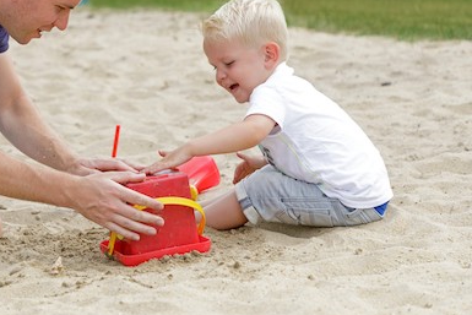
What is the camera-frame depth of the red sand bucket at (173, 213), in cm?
348.8
